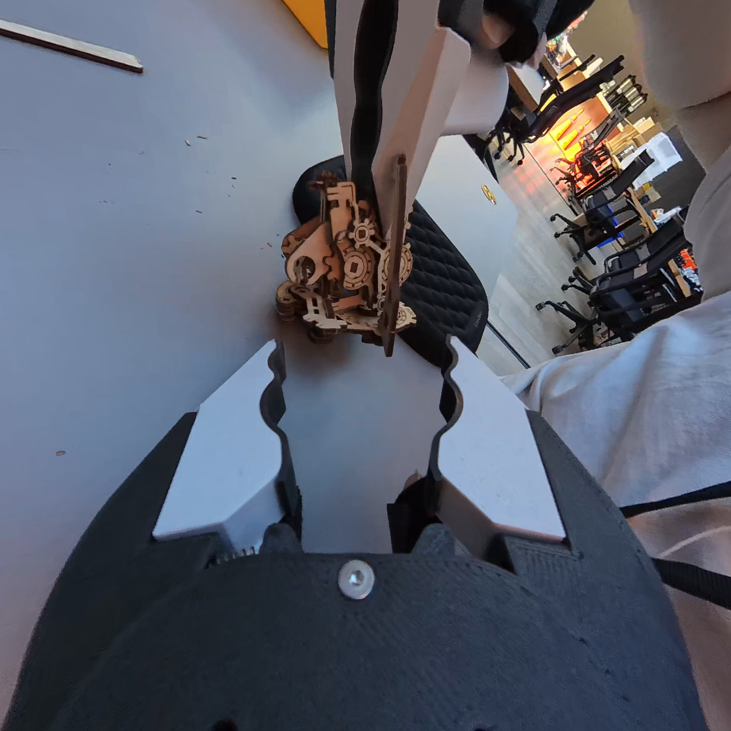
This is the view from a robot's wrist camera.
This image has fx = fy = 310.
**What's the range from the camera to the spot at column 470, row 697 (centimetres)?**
3.9 centimetres.

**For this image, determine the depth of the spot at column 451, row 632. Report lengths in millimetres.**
44 millimetres.

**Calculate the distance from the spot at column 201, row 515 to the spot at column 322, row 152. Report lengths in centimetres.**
27.3 centimetres.

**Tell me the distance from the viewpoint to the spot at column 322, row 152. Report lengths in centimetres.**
24.7 centimetres.

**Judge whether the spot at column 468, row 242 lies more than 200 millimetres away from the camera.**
Yes.

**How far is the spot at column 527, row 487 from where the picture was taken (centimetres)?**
6.8 centimetres.

